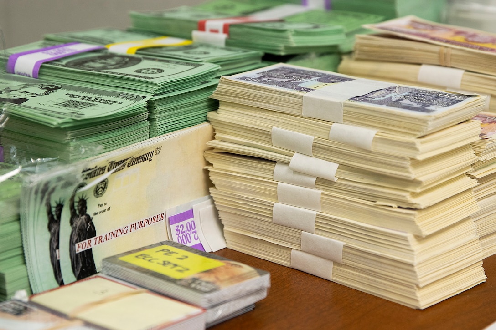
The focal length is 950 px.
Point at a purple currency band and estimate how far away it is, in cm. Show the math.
Position in the image: (49, 59)
Edges: (7, 65), (103, 46)
Size in pixels = sqrt((103 - 7)^2 + (65 - 46)^2) = 98 px
Physical size: about 5.3 cm
Distance from the camera = focal length * physical size / size in pixels = 950 * 5.3 / 98 = 51.4 cm
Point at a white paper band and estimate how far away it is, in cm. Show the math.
Position in the image: (337, 98)
Edges: (302, 112), (390, 83)
Size in pixels = sqrt((390 - 302)^2 + (112 - 83)^2) = 93 px
Physical size: about 4.3 cm
Distance from the camera = focal length * physical size / size in pixels = 950 * 4.3 / 93 = 43.9 cm
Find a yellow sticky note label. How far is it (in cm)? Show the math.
Position in the image: (171, 261)
Edges: (120, 257), (223, 264)
Size in pixels = sqrt((223 - 120)^2 + (264 - 257)^2) = 103 px
Physical size: about 4.6 cm
Distance from the camera = focal length * physical size / size in pixels = 950 * 4.6 / 103 = 42.4 cm
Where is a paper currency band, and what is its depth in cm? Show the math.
Position in the image: (252, 18)
Edges: (191, 36), (311, 7)
Size in pixels = sqrt((311 - 191)^2 + (36 - 7)^2) = 123 px
Physical size: about 7.6 cm
Distance from the camera = focal length * physical size / size in pixels = 950 * 7.6 / 123 = 58.7 cm
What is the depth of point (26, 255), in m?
0.418
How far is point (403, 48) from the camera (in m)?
0.548
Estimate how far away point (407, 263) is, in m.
0.424
